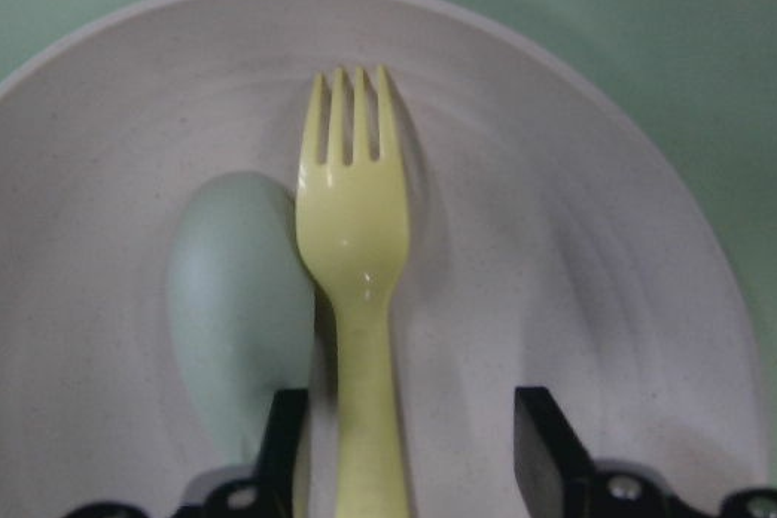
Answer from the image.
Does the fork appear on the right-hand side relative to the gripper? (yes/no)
no
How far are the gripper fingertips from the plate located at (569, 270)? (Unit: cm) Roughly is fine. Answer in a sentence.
The straight-line distance between the gripper tips and the plate is 5 cm.
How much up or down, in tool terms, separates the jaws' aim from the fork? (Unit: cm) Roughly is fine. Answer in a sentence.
According to the wrist camera, the fork sits relative to the claw's center line at 5 cm up.
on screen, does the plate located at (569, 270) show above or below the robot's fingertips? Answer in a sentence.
The plate located at (569, 270) appears above the robot's fingertips in the camera image.
